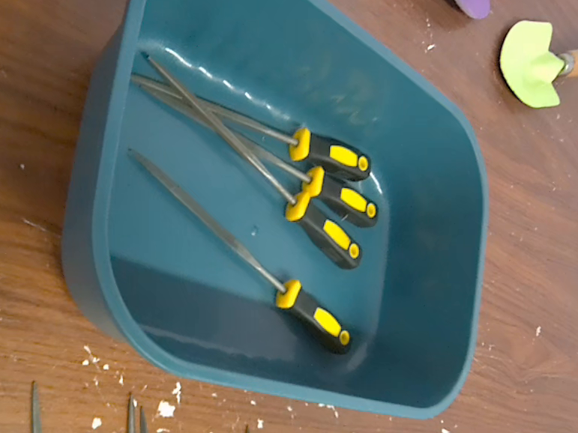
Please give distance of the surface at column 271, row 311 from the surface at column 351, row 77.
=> 0.130 m
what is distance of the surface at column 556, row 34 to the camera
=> 0.638 m
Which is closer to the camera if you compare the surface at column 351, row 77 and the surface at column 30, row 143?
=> The surface at column 30, row 143
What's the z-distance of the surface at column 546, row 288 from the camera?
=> 0.587 m
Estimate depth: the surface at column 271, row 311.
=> 0.304 m
